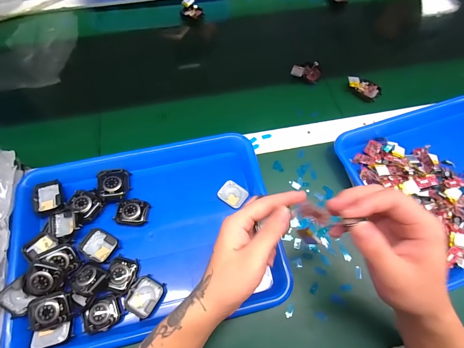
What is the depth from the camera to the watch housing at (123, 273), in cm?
32.1
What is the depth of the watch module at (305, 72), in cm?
46.6
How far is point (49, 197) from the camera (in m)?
0.345
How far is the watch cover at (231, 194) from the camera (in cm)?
37.0
